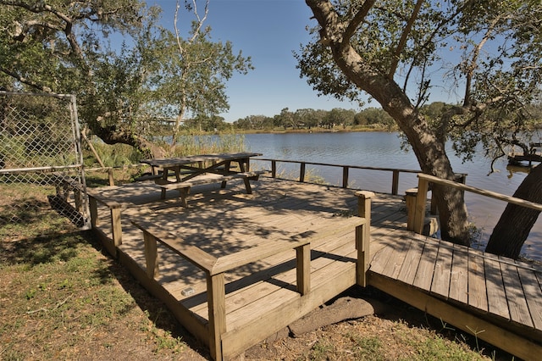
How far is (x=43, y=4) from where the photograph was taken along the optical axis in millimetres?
7164

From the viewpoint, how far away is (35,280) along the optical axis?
139 inches

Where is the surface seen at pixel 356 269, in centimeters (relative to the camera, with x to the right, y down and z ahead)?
(94, 98, 335)

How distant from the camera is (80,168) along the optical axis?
4.43 metres

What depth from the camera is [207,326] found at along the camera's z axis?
2.36 metres

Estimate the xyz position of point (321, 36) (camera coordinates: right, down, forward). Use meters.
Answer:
(0.79, -2.27, 4.76)

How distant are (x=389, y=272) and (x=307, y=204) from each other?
2.88 metres

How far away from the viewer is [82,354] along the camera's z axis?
240 cm

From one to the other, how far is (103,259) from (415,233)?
432 cm

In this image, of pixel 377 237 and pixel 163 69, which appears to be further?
pixel 163 69

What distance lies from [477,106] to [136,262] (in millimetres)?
5686

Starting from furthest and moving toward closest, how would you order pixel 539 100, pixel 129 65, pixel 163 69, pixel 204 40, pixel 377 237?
1. pixel 204 40
2. pixel 163 69
3. pixel 129 65
4. pixel 539 100
5. pixel 377 237

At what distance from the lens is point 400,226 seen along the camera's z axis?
4.55 meters

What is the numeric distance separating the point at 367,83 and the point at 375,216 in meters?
2.16

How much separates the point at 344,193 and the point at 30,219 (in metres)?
6.32

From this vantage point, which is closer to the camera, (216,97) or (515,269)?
(515,269)

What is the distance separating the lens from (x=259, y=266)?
3.40 m

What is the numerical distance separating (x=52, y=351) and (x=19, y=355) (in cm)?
23

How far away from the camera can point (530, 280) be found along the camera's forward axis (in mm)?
3070

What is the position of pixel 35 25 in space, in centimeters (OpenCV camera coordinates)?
(-619, -405, 795)

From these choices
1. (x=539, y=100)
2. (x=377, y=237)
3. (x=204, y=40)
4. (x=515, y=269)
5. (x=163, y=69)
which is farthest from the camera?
(x=204, y=40)

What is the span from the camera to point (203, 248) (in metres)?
3.84

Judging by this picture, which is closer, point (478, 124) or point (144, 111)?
point (478, 124)
